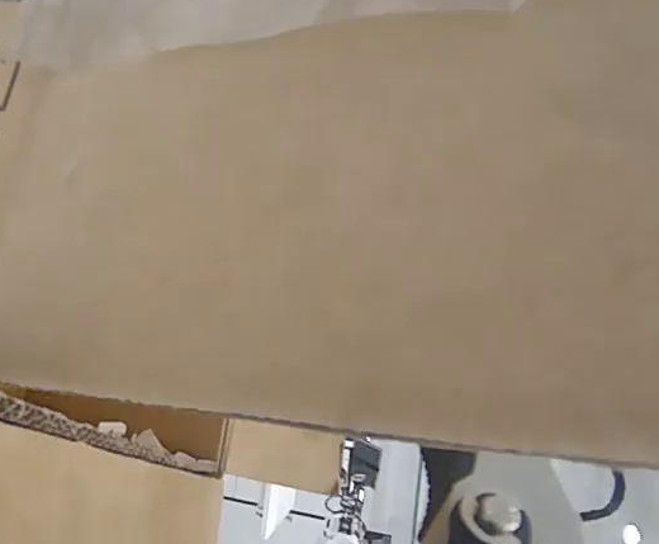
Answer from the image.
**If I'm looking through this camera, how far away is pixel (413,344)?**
86 mm

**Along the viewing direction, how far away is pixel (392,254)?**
91 mm

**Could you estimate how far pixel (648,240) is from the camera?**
83 mm

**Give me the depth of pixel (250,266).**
96 mm

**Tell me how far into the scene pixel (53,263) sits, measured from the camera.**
106 mm

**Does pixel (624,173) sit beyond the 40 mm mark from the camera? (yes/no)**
Yes

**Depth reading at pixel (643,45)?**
93 mm

